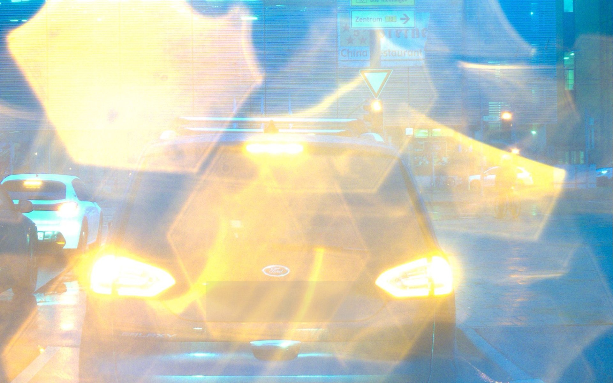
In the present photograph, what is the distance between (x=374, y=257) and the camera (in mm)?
4740

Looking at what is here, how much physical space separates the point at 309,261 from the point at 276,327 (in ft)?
1.02

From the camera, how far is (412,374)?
470 cm

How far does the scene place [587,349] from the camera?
9.25 metres

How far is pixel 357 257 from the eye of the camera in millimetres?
4757

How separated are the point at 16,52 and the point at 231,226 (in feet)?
73.6

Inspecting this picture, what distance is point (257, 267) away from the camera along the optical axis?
4.72 meters

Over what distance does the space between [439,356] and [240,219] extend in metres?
1.05

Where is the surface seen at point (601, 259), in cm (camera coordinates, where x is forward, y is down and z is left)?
(1627, 106, -442)

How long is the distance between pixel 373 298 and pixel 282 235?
479mm

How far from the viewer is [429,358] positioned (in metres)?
4.71

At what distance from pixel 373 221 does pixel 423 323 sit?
490 millimetres

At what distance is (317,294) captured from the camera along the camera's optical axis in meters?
4.67

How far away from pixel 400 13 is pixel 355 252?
75.1ft

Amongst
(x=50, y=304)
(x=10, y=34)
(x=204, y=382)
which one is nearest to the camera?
(x=204, y=382)

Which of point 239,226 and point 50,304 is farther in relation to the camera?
point 50,304

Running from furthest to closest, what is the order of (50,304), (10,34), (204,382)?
(10,34)
(50,304)
(204,382)

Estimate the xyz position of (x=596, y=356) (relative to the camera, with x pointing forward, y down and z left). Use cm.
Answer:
(906, 139, -242)

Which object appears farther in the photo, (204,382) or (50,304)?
(50,304)

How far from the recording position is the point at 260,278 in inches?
185

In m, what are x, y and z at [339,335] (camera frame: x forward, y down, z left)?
(4.74, 0.64, -0.15)

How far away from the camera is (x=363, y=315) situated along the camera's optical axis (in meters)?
4.70
